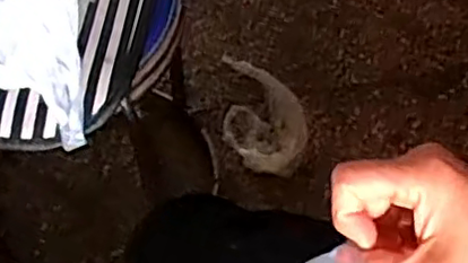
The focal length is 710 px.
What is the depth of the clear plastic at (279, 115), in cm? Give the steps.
Edges: (258, 67), (259, 175)
Physical size: about 18.3 cm
Apparent size = sqrt((259 - 258)^2 + (175 - 67)^2) = 108 px
Distance = focal length * physical size / apparent size = 710 * 18.3 / 108 = 120.3 cm
